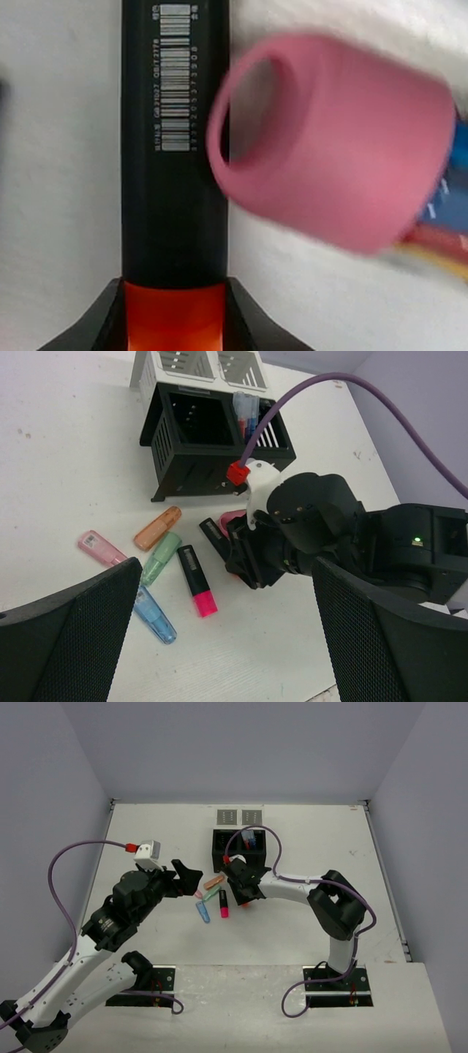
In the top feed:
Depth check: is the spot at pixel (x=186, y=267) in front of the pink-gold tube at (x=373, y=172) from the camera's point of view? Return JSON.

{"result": false}

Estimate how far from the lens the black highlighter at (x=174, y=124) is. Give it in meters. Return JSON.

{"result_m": 0.119}

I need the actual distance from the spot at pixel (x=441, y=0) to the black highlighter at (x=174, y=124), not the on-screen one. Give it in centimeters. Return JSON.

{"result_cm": 7.1}

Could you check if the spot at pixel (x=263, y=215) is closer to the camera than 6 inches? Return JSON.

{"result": true}

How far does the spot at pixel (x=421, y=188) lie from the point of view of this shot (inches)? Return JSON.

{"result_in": 4.0}

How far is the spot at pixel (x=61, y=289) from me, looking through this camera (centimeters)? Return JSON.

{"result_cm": 14.6}

